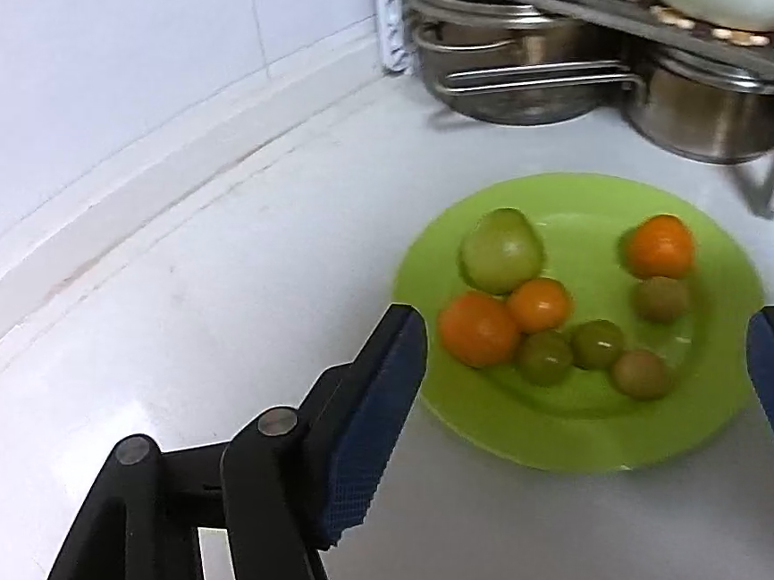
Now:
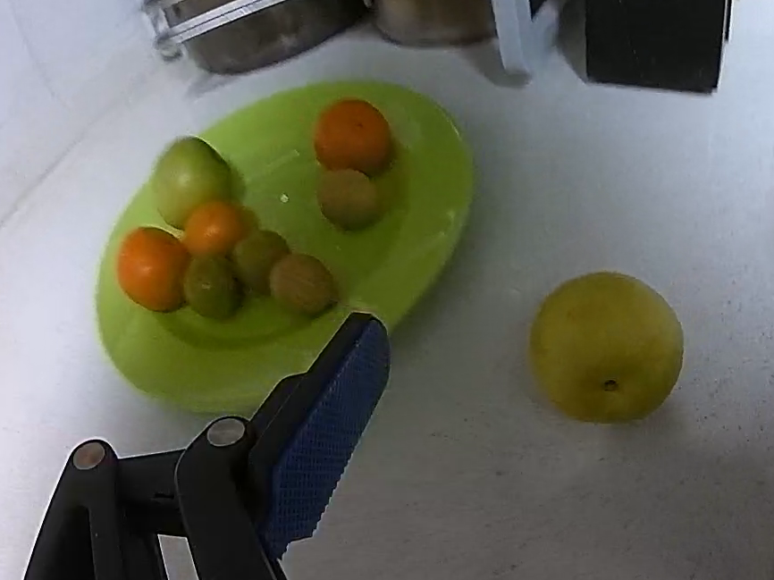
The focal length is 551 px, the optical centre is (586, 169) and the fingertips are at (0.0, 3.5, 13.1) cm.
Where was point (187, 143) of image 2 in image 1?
[509, 213]
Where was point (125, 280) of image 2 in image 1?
[446, 332]
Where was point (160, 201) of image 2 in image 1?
[477, 259]
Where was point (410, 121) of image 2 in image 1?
[708, 244]
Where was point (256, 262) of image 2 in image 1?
[600, 347]
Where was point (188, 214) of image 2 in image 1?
[518, 284]
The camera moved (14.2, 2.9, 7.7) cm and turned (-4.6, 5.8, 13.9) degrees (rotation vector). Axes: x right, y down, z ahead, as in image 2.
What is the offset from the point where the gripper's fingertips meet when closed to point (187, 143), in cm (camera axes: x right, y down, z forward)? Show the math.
Match in image 1: (509, 213)
Lens distortion: too large to triangulate
Depth by eye ≈ 23.4 cm
Right of the camera ≈ -21.1 cm
Down from the camera ≈ -1.4 cm
Offset = (right, down, depth) - fingertips = (-21.1, -1.4, 23.4) - (0.0, 3.5, 13.1) = (-21.1, -4.9, 10.3) cm
Is that point where the fingertips would close? no
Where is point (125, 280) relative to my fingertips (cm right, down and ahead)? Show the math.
Match in image 1: (446, 332)
Lens distortion: too large to triangulate
Depth by eye ≈ 18.4 cm
Right of the camera ≈ -21.4 cm
Down from the camera ≈ 5.1 cm
Offset = (right, down, depth) - fingertips = (-21.4, 5.1, 18.4) - (0.0, 3.5, 13.1) = (-21.4, 1.6, 5.3) cm
Is that point where the fingertips would close? no
